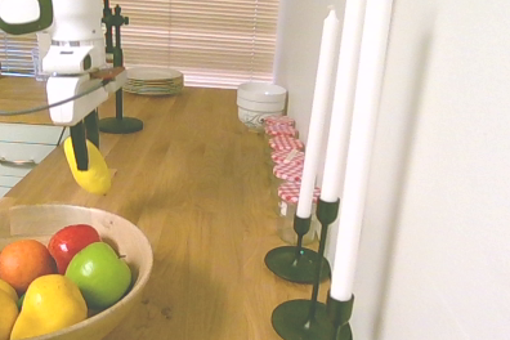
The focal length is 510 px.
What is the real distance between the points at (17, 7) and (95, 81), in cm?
17.8
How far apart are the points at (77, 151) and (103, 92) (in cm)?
12.6
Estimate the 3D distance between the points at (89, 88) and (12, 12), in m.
0.166
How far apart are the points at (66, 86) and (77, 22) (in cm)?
10.7
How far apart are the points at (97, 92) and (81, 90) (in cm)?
7.0
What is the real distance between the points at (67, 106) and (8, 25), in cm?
16.0
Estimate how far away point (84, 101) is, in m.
0.821
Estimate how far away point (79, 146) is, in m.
0.857
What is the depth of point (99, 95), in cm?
89.9
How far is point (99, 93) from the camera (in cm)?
89.8
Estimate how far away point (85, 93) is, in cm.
82.7
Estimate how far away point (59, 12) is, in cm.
78.3
